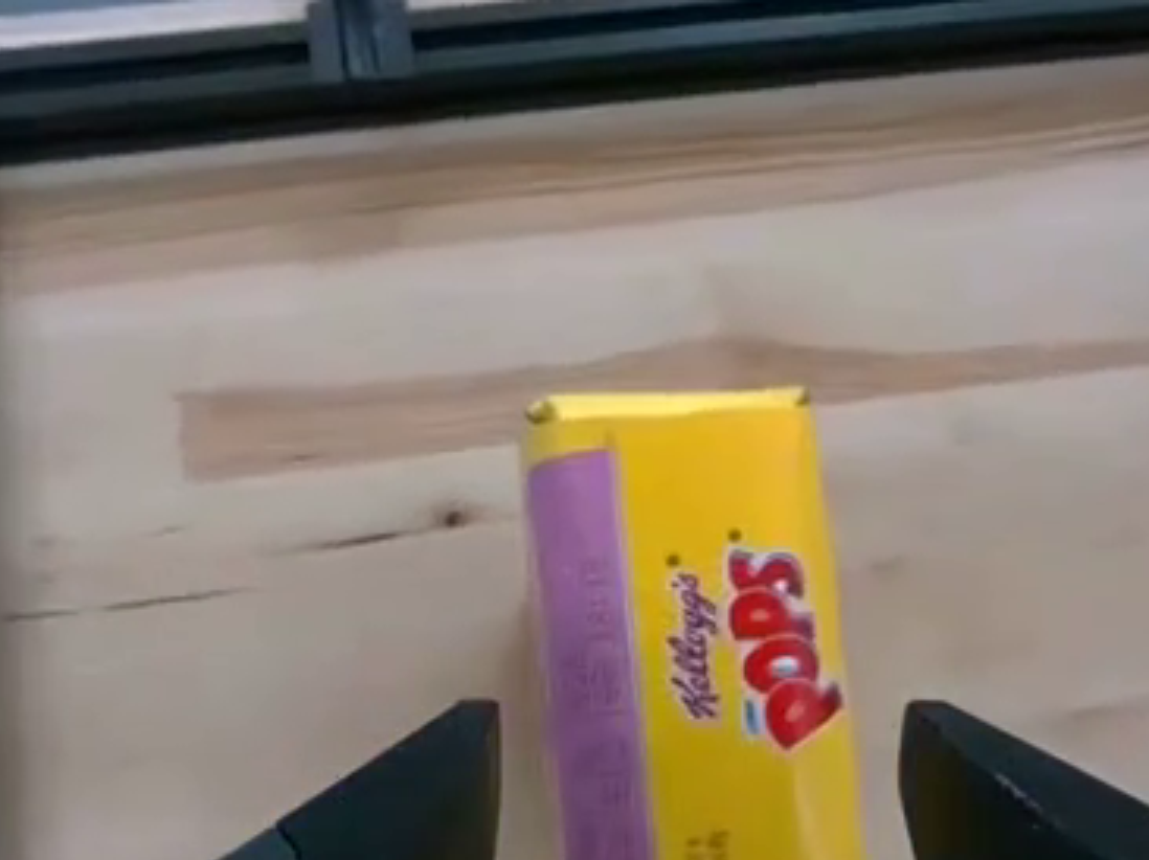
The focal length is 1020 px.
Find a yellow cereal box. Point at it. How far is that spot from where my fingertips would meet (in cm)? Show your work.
Where the fingertips would meet: pixel (716, 752), depth ≈ 11.0 cm
Yellow cereal box: pixel (692, 679), depth ≈ 13.0 cm
Forward = object depth - fingertip depth = 13.0 - 11.0 = 2.0 cm
Right of the fingertips ≈ -0.1 cm
Down from the fingertips ≈ -0.6 cm
Total distance = sqrt(forward^2 + right^2 + down^2) = sqrt(2.0^2 + (-0.1)^2 + (-0.6)^2) = 2.1 cm
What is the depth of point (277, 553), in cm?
25.4
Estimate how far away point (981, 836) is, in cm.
8.7
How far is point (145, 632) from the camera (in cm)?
24.8
